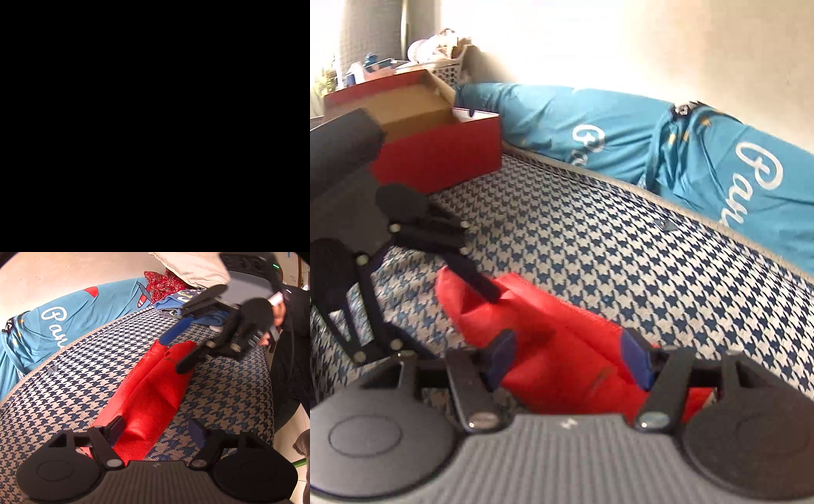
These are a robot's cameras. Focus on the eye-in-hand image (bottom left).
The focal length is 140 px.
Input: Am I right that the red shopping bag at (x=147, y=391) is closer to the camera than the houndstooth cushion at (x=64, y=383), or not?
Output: yes
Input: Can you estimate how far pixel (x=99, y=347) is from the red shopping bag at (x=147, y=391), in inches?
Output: roughly 10.4 inches
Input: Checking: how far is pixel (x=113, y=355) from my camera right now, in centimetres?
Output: roughly 32.0 centimetres
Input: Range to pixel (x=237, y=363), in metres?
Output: roughly 0.287 metres
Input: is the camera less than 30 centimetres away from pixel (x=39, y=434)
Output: yes
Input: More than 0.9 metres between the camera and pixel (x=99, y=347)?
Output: no
